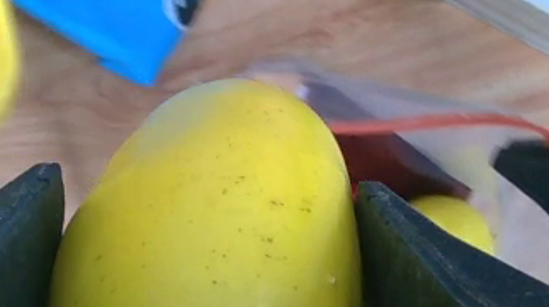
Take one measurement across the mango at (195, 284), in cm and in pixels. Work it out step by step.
Physical size ≈ 5.6 cm
Edges: (51, 284), (361, 284)
Apparent size = 361 − 51 = 310 px
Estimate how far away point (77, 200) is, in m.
0.448
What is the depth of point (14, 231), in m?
0.108
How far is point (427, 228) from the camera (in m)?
0.110
